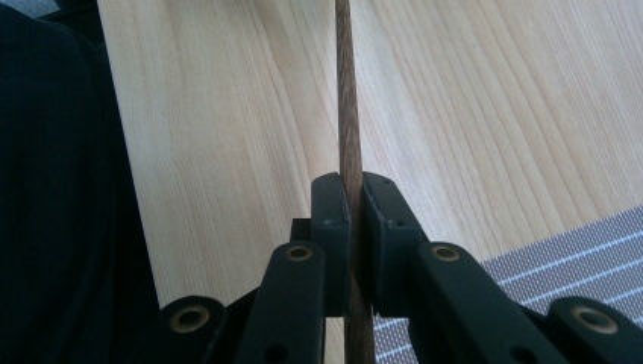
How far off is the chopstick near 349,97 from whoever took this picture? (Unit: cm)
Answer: The chopstick near 349,97 sits 14 cm from the camera.
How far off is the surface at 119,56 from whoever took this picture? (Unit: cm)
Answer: The surface at 119,56 sits 18 cm from the camera.
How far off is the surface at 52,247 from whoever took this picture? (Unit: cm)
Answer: The surface at 52,247 sits 17 cm from the camera.
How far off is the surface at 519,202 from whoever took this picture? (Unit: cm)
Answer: The surface at 519,202 sits 17 cm from the camera.
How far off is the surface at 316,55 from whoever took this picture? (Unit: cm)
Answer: The surface at 316,55 sits 19 cm from the camera.
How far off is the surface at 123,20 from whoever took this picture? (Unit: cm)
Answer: The surface at 123,20 sits 19 cm from the camera.
